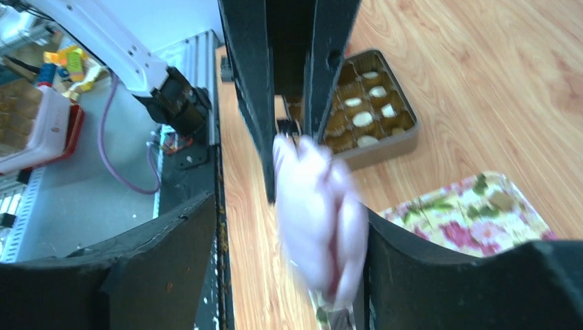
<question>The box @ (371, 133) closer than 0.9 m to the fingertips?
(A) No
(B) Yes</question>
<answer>(B)</answer>
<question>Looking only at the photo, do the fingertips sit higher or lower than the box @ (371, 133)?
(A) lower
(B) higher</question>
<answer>(A)</answer>
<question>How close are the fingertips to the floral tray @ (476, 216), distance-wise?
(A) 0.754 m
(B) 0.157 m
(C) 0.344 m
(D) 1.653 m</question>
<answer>(C)</answer>
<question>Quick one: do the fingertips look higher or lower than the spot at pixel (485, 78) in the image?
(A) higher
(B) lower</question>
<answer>(B)</answer>
